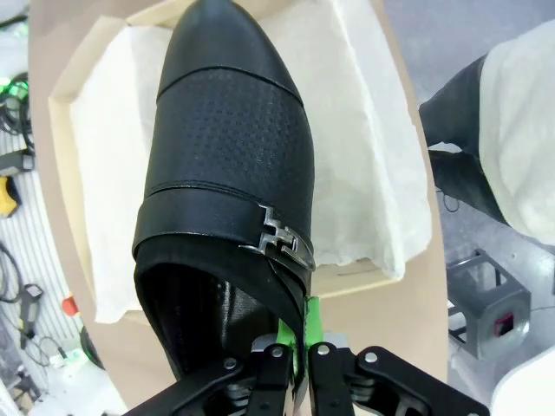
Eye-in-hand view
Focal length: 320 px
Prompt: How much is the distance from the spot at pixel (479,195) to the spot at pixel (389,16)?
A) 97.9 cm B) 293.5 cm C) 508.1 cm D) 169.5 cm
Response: A

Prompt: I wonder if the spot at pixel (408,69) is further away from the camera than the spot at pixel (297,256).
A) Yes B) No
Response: A

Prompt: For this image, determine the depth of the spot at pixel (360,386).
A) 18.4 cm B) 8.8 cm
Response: B

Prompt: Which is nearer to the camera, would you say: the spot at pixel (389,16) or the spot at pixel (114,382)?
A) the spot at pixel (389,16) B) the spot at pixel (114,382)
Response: B

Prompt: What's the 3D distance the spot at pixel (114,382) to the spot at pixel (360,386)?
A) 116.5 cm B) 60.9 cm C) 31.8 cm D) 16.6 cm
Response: B

